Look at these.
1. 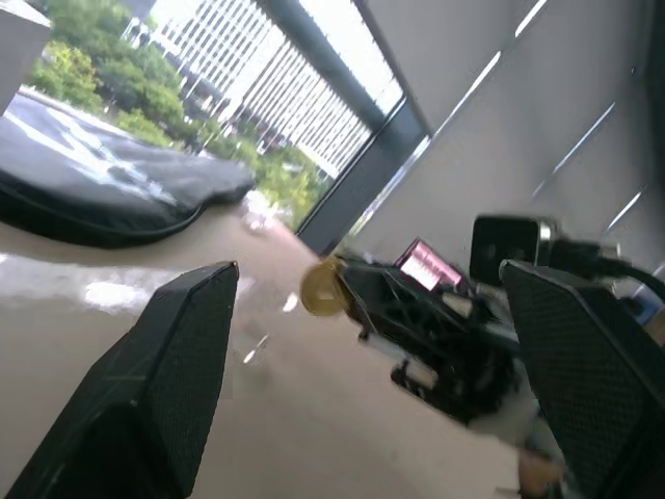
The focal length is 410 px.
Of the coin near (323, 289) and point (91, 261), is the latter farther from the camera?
Yes
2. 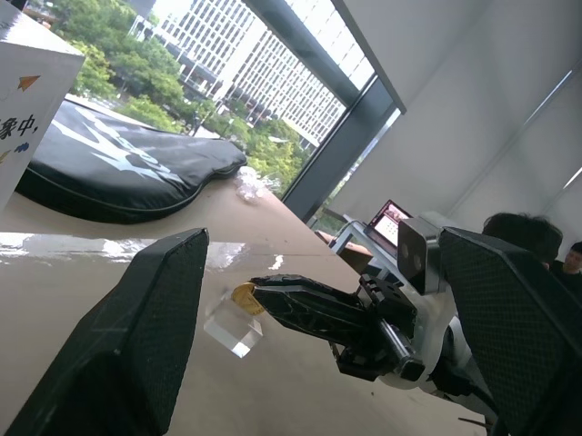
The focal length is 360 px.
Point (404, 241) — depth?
258 millimetres
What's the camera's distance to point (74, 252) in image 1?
311 millimetres
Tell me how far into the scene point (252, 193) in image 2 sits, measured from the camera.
747 millimetres
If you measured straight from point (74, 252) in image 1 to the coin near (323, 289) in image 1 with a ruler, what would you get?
246 millimetres
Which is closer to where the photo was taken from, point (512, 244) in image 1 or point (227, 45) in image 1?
Point (512, 244) in image 1
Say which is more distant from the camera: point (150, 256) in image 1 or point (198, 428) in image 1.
Point (150, 256) in image 1
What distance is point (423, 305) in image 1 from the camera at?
168 millimetres
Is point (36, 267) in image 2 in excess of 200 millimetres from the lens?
Yes
